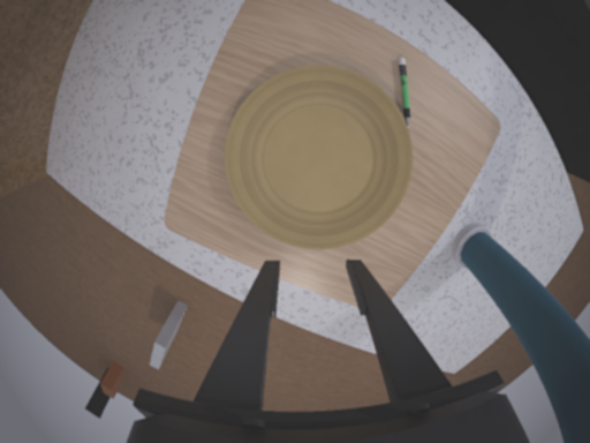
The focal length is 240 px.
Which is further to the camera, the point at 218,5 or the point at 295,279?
the point at 295,279

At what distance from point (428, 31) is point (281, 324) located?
1.437 meters

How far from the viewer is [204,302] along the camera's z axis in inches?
50.90

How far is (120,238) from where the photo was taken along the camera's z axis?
1.140 m

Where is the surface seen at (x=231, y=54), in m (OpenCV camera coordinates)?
(-0.087, -0.228, 0.267)

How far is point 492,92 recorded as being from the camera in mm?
258

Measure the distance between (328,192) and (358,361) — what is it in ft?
5.290

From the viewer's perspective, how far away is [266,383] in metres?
1.673

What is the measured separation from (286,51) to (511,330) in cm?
263.3

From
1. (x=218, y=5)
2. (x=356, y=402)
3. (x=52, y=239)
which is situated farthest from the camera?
(x=356, y=402)

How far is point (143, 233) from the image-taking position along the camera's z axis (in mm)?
390

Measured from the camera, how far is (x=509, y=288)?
0.221 m

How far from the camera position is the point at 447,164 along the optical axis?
1.037 ft

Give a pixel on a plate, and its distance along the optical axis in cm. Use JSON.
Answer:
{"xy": [318, 157], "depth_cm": 32.1}

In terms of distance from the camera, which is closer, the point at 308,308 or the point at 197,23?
the point at 197,23

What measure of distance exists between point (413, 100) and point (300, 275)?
1.086 feet

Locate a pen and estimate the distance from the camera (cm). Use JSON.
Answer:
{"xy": [405, 90], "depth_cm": 26.9}

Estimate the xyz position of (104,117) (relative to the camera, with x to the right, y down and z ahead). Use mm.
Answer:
(-332, -182, 299)

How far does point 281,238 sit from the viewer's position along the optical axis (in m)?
0.355
